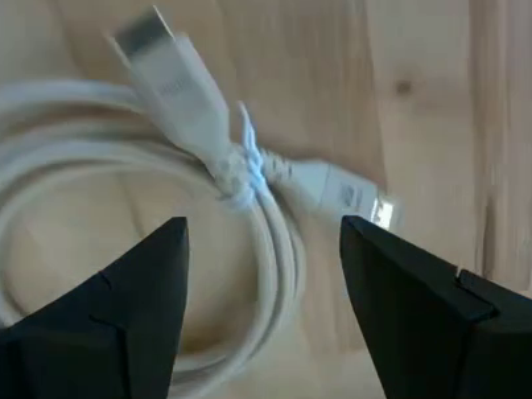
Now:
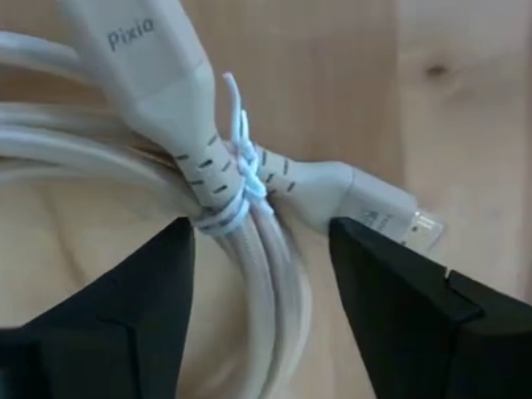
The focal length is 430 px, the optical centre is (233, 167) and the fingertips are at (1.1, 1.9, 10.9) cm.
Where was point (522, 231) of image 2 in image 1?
[475, 207]
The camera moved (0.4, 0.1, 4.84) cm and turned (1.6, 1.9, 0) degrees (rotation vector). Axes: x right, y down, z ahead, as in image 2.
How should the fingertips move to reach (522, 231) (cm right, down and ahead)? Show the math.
Match in image 1: (475, 207)
Lens distortion: small
Without the rotation = (475, 207) rotated by (-1.6, -1.9, 0) degrees = (457, 218)
Disparity in x = 457 - 522 = -65 px
Pixels from centre = 457 - 233 = 224 px
Depth = (focal length * move right - pixels from centre * move ahead) / disparity = (430 * 0.4 - 224 * 4.84) / (-65) = (172 - 1084.16) / (-65) = -912.16 / (-65) = 14.0 cm
Right of the camera = (x - centre x) * depth / focal length = (522 - 233) * 14.0 / 430 = 9.4 cm
Down from the camera = (y - centre y) * depth / focal length = (231 - 167) * 14.0 / 430 = 2.1 cm
From the fingertips = (right, down, depth) - fingertips = (9.4, 2.1, 14.0) - (1.1, 1.9, 10.9) = (8.3, 0.2, 3.1) cm
Between the fingers? no
